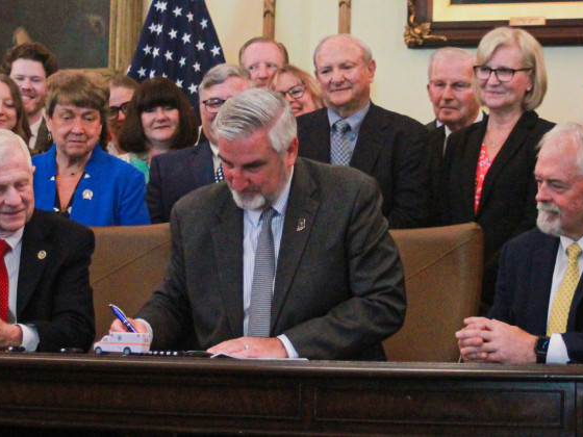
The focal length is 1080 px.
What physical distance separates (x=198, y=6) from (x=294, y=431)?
5.62 meters

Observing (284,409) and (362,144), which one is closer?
(284,409)

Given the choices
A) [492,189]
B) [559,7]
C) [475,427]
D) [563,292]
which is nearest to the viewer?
[475,427]

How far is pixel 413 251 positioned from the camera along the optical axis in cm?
410

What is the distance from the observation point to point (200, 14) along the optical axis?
774 cm

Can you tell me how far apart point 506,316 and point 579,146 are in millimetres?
635

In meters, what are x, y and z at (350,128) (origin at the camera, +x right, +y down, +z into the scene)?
(0.27, -0.42, 4.99)

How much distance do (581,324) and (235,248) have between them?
1.17 metres

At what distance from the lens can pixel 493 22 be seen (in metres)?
7.06

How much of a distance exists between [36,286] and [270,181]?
92cm

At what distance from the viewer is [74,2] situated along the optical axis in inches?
322

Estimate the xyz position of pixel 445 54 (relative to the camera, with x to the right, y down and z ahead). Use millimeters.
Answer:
(819, -874, 5735)

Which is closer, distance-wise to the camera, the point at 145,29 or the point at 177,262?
the point at 177,262

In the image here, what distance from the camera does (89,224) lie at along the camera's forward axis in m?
4.89

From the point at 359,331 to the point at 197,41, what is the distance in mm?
4586

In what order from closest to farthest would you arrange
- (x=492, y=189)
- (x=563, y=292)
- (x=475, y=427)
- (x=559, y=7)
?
(x=475, y=427), (x=563, y=292), (x=492, y=189), (x=559, y=7)

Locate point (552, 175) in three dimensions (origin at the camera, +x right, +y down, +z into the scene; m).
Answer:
(0.86, -0.14, 3.54)

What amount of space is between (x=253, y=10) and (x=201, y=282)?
14.9 feet

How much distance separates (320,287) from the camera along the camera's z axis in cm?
360

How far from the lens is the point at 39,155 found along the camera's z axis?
5104mm

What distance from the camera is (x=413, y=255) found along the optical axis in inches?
161

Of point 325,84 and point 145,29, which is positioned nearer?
point 325,84

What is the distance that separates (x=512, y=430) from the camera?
2.43 m
